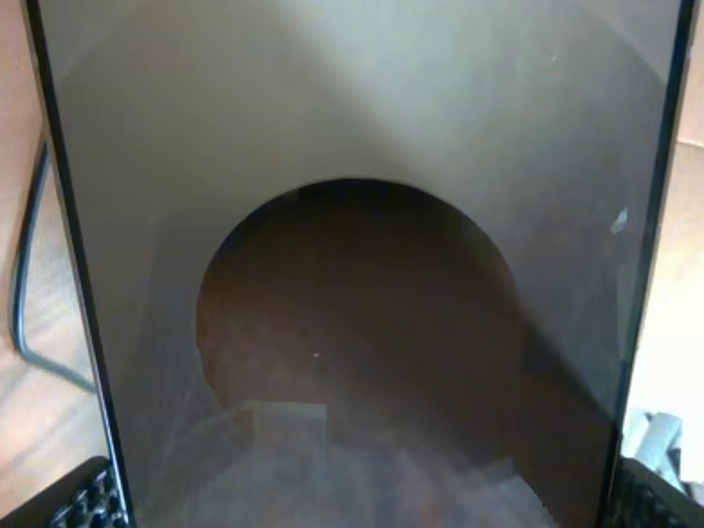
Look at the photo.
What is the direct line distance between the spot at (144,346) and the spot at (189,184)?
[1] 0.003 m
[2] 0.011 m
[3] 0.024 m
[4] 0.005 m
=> 3
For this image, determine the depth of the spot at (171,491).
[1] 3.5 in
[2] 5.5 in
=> 1
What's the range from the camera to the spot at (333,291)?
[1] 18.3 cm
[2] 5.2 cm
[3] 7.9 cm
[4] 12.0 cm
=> 3
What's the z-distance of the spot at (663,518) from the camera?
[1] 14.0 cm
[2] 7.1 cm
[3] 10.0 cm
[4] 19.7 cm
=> 2
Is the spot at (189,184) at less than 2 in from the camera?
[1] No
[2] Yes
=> 1
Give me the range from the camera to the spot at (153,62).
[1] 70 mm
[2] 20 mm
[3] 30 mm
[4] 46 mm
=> 1
